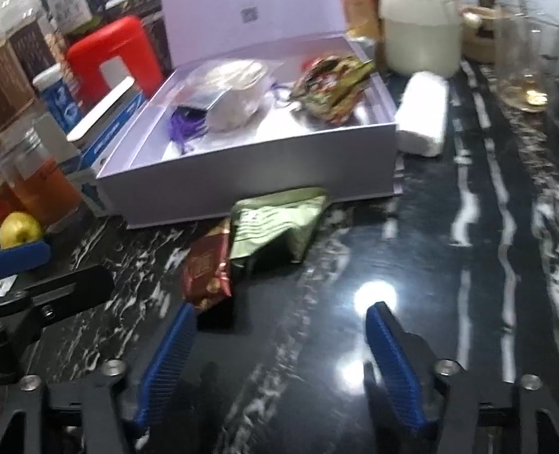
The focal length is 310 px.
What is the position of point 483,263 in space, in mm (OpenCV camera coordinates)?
(123, 23, 159)

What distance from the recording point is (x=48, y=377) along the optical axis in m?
0.164

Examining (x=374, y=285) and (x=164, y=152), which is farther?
(x=164, y=152)

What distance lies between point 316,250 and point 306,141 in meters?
0.067

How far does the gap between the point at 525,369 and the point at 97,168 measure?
329 mm

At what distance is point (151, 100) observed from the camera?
11.50 inches

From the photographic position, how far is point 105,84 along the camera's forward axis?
27.4 cm

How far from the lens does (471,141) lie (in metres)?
0.231

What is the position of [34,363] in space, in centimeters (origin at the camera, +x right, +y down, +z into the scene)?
(-19.5, 10.9, 17.3)

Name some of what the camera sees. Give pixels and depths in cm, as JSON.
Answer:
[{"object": "green foil packet", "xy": [282, 225], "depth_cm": 18.1}, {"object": "white folded cloth", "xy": [423, 118], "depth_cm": 23.0}]

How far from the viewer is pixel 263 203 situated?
20.0cm

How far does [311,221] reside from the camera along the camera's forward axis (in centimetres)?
18.6

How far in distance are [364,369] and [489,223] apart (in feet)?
0.417

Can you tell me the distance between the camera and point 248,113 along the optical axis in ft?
0.932

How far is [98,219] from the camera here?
26.9cm

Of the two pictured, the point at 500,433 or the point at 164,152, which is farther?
the point at 164,152

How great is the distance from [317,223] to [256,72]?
0.570ft

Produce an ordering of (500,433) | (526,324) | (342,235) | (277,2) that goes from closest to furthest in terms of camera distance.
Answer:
(500,433), (526,324), (342,235), (277,2)
